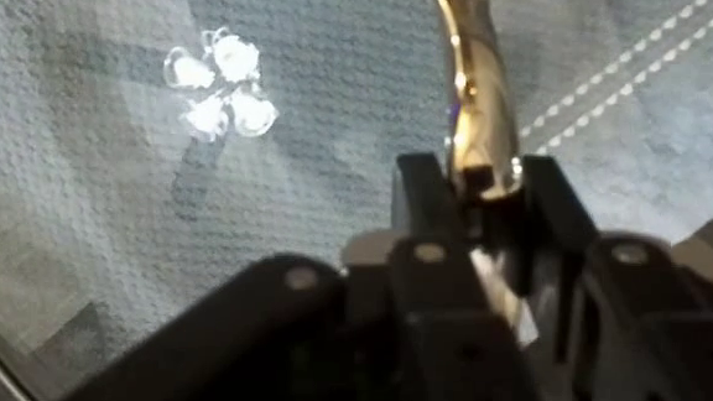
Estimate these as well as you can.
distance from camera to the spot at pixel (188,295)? 31.7 centimeters.
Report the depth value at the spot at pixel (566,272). It's about 14.2 centimeters away.
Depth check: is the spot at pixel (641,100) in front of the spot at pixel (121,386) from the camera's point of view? no
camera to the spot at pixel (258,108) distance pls I'd say 29.3 centimeters.
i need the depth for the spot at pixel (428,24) 28.6 centimeters or so.
